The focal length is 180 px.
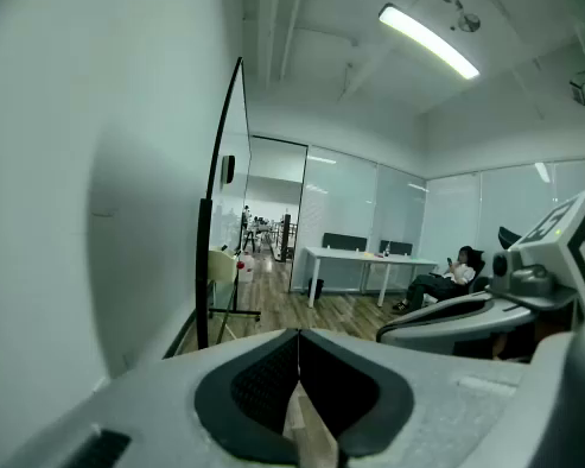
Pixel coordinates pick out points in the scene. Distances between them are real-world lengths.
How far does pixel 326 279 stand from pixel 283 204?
62.75 inches

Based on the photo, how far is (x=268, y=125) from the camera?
8.602 feet

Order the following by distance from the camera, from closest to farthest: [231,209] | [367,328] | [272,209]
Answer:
[231,209], [367,328], [272,209]

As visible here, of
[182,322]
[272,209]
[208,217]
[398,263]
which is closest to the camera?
[208,217]

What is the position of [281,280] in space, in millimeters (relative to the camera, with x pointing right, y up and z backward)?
(-202, -871, -3247)

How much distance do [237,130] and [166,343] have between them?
155.5 centimetres

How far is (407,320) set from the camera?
11.2 cm

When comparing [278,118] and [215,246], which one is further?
[278,118]

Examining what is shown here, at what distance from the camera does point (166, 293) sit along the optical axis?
1.129m

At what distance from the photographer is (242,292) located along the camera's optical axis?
100.24 inches

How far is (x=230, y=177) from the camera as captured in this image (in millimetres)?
682

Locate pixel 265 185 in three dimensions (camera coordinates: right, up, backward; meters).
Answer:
(-0.509, 0.898, -3.277)

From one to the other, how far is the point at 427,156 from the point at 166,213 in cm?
451.8

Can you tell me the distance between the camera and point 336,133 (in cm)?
280.1

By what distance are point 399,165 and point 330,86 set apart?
1961 mm

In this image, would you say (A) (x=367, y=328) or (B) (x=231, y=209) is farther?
(A) (x=367, y=328)

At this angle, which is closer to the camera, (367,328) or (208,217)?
(208,217)

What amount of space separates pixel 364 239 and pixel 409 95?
9.692 feet

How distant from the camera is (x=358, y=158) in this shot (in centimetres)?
289.9

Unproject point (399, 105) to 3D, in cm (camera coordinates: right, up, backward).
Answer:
(217.1, 270.4, -293.4)

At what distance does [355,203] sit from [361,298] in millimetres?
1628

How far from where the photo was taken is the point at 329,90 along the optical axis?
2.724 meters

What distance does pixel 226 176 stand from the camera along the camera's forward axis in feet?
2.180
